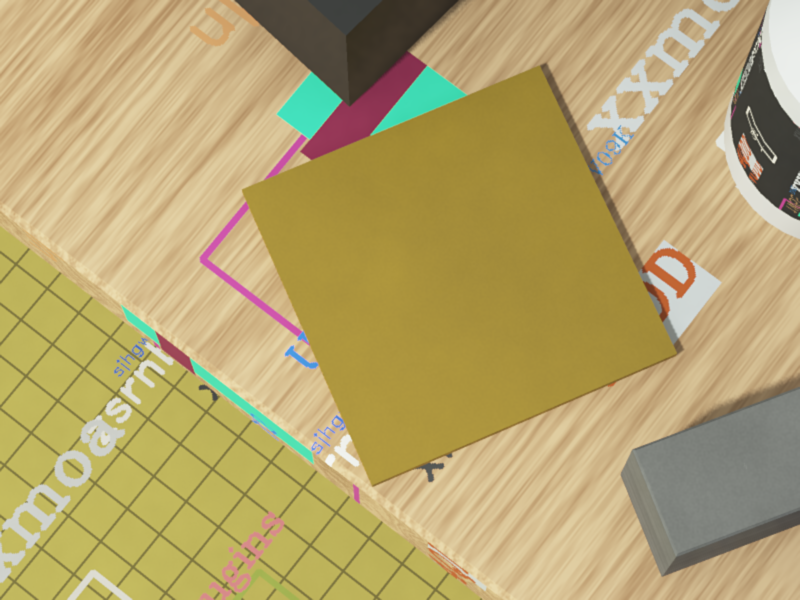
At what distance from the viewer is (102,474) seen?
4.293 feet

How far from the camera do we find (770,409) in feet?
2.153

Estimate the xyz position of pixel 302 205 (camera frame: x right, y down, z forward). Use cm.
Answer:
(-2.7, -2.6, 70.5)

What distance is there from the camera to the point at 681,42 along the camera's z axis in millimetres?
720

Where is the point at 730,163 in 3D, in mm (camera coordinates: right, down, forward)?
(92, -38, 708)

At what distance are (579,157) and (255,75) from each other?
0.094 meters

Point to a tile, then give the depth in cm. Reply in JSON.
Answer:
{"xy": [457, 275], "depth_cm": 70.0}

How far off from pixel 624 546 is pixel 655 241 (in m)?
0.086

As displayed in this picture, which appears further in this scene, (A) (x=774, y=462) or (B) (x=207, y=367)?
(B) (x=207, y=367)

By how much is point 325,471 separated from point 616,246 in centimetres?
10.2

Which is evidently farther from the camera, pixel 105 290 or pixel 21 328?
pixel 21 328

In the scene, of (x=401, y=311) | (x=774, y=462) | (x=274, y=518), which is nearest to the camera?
(x=774, y=462)

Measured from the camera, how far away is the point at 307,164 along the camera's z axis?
0.708 meters

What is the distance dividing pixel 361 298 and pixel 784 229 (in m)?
0.118

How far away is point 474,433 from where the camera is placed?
0.689 metres

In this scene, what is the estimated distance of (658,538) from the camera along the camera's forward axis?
0.664 m

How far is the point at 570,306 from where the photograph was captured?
69.8cm

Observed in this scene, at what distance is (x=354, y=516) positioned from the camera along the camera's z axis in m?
1.303
